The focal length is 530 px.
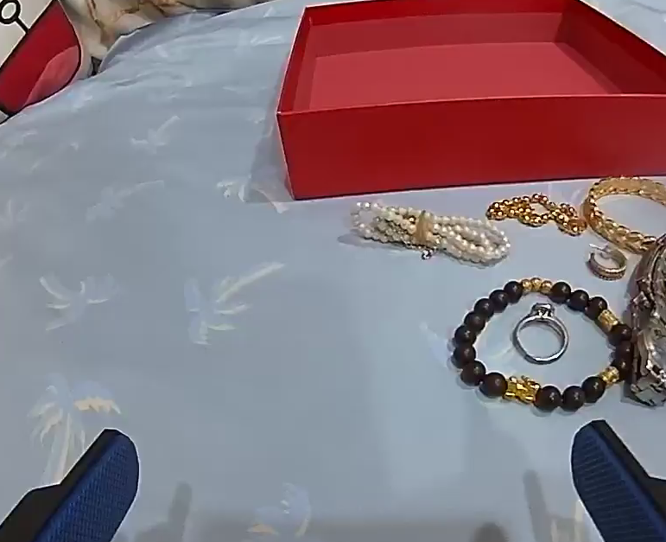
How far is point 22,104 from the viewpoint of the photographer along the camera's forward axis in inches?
19.81

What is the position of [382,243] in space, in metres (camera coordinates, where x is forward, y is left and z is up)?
(0.237, -0.022, 0.012)

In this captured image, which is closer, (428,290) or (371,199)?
(428,290)

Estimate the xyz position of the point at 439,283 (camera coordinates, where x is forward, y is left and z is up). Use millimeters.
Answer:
(212, -43, -5)

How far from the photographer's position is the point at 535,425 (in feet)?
0.510

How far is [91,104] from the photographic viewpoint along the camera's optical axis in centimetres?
44.9

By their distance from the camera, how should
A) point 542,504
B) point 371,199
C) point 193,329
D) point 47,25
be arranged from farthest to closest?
point 47,25
point 371,199
point 193,329
point 542,504

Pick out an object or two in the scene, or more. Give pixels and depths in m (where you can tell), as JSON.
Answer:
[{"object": "dark bead bracelet", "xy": [541, 345]}, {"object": "pale blue palm-print sheet", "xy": [91, 317], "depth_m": 0.221}, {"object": "pearl bracelet", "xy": [430, 232]}, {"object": "gold bangle", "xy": [640, 215]}]

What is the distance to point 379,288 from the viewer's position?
215 millimetres

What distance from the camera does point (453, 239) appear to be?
22.0cm

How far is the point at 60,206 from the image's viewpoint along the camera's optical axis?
0.306m

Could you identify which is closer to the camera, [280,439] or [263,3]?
[280,439]

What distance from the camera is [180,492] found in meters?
0.152

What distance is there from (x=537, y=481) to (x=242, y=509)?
3.48 inches

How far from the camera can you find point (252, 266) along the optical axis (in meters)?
0.235

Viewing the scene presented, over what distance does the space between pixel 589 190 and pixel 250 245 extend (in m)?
0.174

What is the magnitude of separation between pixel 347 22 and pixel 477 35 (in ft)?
0.381

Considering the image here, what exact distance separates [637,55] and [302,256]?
0.276 metres
